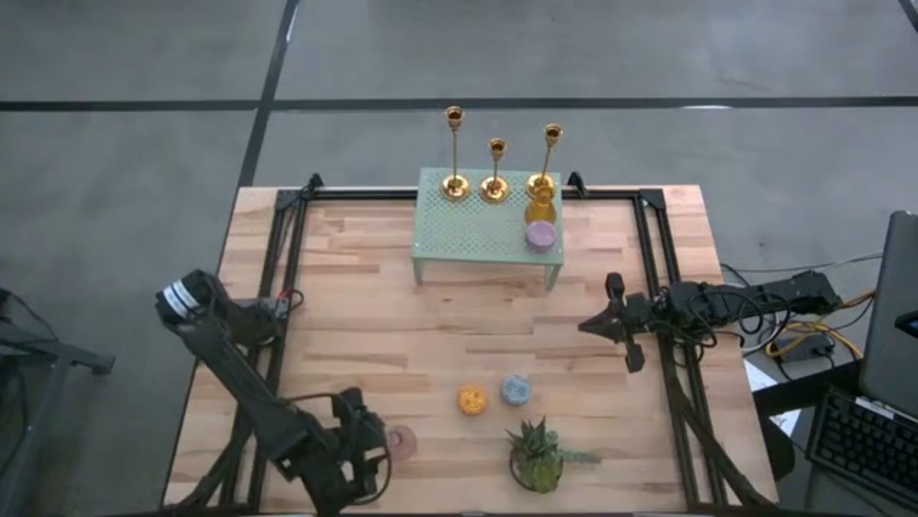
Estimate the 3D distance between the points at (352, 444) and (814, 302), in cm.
89.2
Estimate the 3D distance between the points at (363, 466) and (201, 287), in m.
0.39
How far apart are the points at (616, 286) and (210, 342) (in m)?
0.70
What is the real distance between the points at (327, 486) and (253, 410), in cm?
15.2
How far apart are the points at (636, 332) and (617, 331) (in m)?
0.04
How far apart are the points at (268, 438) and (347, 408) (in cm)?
18.3
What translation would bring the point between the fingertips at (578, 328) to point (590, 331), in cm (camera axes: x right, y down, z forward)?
2.0, 0.4, -1.0
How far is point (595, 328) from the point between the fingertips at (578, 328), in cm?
3.3
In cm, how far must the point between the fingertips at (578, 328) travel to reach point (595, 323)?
3.6
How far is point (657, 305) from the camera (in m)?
0.86
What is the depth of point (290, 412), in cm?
65.4
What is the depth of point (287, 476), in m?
0.66
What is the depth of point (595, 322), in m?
0.89
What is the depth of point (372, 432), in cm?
74.7
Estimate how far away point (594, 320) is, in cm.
88.4
